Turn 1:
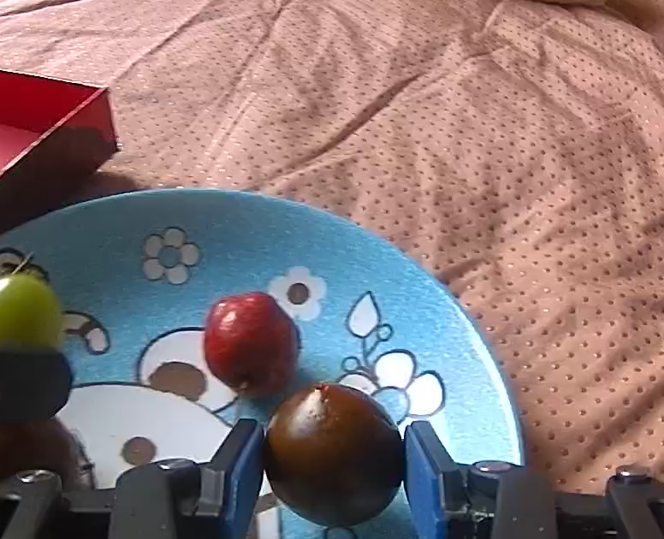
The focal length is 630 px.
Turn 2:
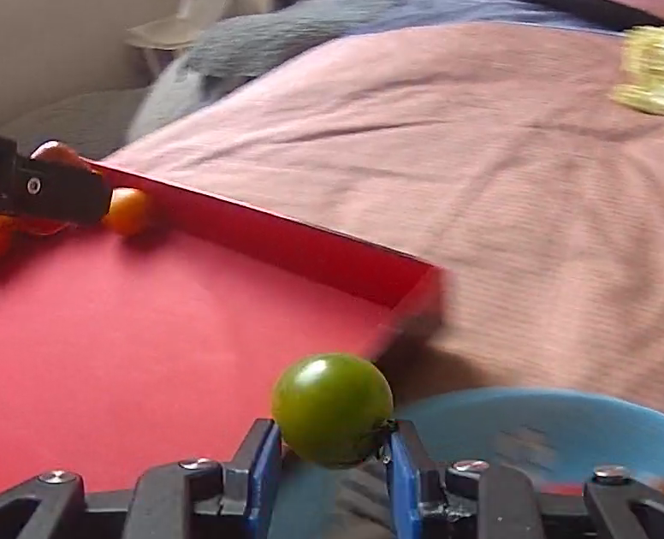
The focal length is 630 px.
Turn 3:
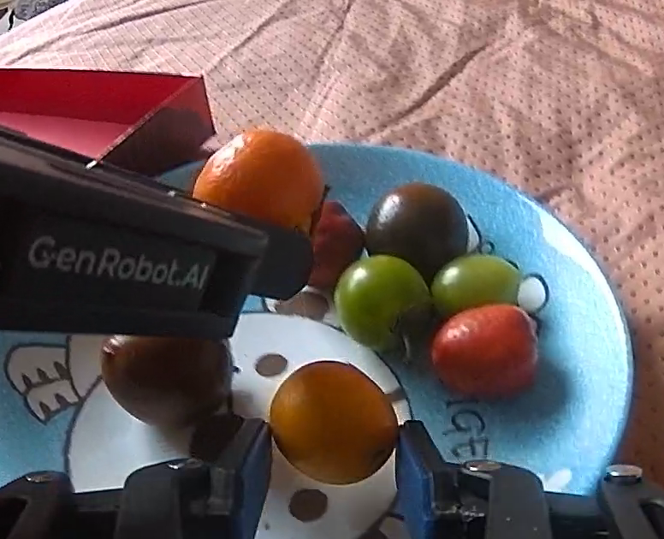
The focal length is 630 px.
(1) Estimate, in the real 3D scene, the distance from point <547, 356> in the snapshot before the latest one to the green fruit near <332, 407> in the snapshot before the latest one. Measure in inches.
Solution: 6.3 in.
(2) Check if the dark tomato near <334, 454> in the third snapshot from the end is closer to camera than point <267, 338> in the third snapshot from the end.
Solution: Yep.
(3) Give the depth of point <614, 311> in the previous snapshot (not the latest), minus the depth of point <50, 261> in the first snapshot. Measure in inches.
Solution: 2.2 in.
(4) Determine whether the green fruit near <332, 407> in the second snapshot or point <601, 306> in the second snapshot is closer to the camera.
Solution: The green fruit near <332, 407> in the second snapshot.
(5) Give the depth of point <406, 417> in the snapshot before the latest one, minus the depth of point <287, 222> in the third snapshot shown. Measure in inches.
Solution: 2.3 in.
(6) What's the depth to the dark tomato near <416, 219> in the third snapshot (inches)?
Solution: 8.8 in.
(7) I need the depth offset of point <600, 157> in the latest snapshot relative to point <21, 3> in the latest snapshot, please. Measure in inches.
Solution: -24.4 in.
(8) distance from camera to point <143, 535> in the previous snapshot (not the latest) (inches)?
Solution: 2.9 in.
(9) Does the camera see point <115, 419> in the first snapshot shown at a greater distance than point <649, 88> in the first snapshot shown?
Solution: Nope.
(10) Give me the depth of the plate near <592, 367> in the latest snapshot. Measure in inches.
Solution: 7.0 in.
